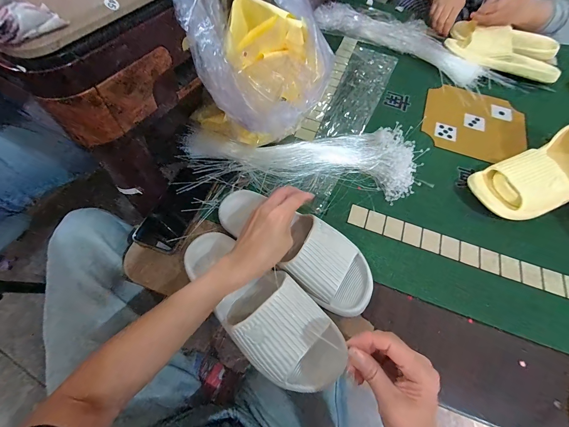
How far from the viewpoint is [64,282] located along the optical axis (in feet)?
1.279

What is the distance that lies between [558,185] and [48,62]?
696mm

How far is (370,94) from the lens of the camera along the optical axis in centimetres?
61.7

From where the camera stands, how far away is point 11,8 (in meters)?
0.208

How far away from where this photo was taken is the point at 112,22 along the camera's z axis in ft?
0.883

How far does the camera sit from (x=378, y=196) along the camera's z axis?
0.476m

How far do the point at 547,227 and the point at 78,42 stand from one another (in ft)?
2.319

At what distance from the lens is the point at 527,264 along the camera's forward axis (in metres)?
0.429

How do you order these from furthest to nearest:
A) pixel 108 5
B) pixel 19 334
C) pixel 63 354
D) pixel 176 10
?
pixel 19 334 → pixel 63 354 → pixel 176 10 → pixel 108 5

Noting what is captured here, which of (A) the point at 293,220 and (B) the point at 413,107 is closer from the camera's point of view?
(A) the point at 293,220

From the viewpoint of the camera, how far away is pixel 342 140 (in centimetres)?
52.3

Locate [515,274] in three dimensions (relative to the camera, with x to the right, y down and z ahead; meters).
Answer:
(0.358, 0.095, 0.419)

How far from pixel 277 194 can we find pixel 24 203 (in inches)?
18.01

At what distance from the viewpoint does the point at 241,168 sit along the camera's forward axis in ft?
1.576

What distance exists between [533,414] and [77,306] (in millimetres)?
622

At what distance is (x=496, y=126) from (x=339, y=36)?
0.458 metres

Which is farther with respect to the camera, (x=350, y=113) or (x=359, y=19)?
(x=359, y=19)

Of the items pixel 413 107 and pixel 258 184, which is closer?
pixel 258 184

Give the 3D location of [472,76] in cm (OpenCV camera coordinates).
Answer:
(44.8, -32.6, 64.3)

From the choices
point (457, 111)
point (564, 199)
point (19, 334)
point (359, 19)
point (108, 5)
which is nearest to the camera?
point (108, 5)

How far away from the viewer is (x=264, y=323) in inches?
12.45

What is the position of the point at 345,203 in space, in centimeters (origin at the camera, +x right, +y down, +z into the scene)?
(10.6, -1.7, 47.0)

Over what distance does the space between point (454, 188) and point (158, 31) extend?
1.713 feet
